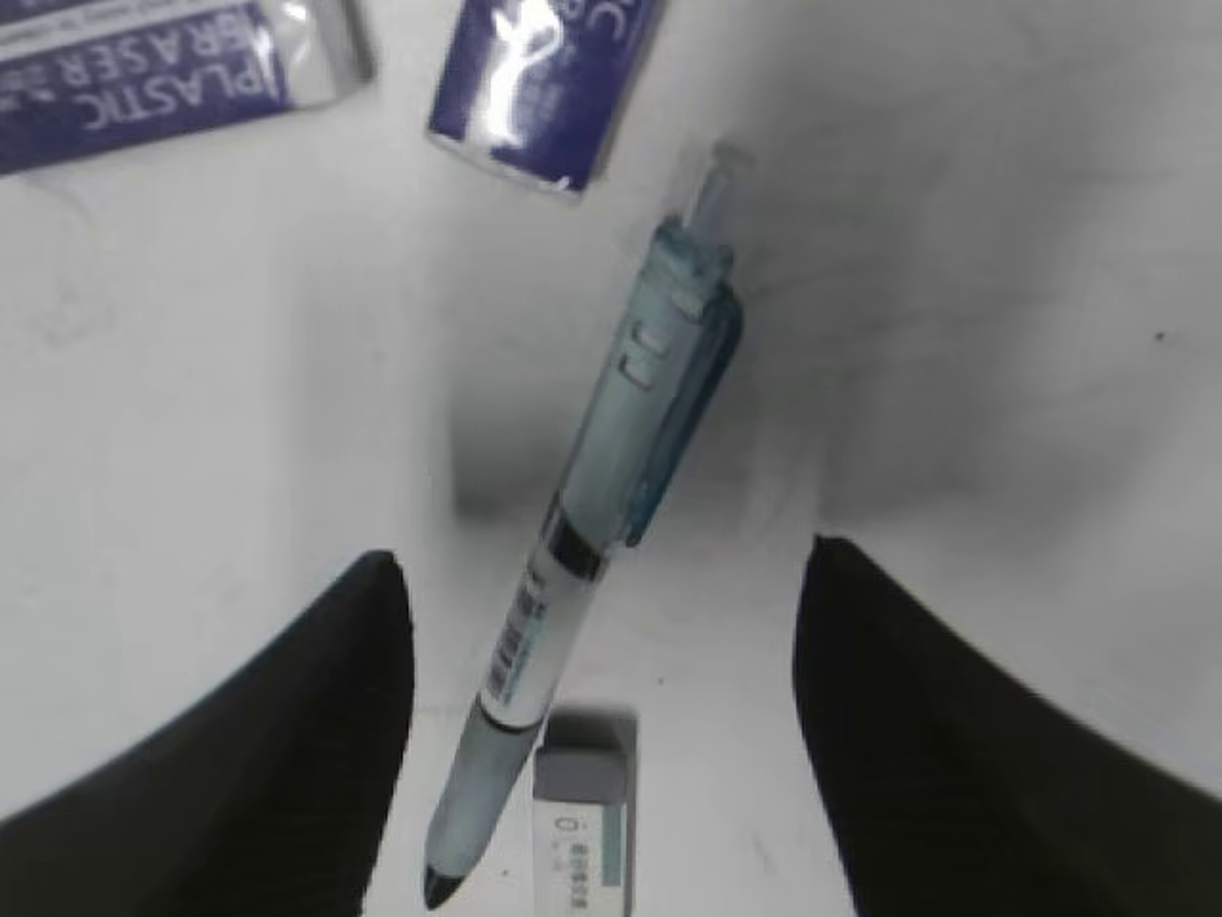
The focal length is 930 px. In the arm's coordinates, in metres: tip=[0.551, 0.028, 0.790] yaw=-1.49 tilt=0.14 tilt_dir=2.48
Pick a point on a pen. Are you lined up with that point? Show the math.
Pen: pixel (680, 329)
Going straight down, the gripper lands at: (612, 556)
Gap right in the picture ~ 0.009 m
Gap up in the picture ~ 0.033 m
Picture right, in the arm's axes = (cos(yaw), sin(yaw)) = (cos(-1.49), sin(-1.49)) = (0.081, -0.997)
Picture up, in the arm's axes = (-sin(yaw), cos(yaw)) = (0.997, 0.081)
Move = gap right * picture right + gap up * picture up = 0.009 * (0.081, -0.997) + 0.033 * (0.997, 0.081) = (0.034, -0.006) m
New position = tip + move = (0.551, 0.028) + (0.034, -0.006) = (0.585, 0.022) m
Length of the move = sqrt(0.034**2 + (-0.006)**2) = 0.035 m
Lined up (within 0.02 m)? 0.035 >= 0.02, so no
